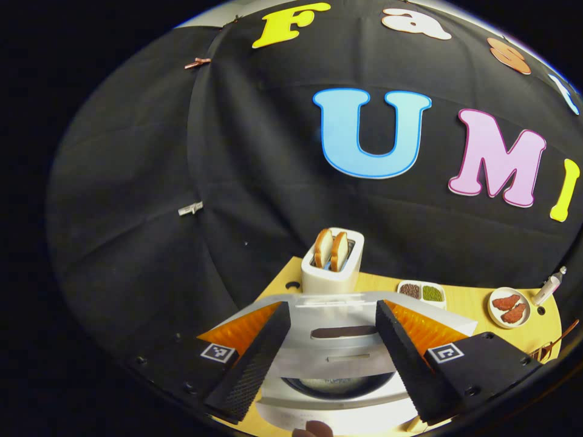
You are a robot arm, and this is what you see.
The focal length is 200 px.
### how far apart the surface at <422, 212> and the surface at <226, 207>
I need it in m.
Close to 0.655 metres.

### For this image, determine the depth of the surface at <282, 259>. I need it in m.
0.705 metres, roughly.

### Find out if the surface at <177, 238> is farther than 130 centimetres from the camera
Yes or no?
no

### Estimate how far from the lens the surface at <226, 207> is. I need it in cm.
Roughly 70.3 centimetres from the viewpoint.

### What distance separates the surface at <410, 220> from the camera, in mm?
About 460 millimetres from the camera.

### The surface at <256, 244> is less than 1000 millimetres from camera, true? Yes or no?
yes

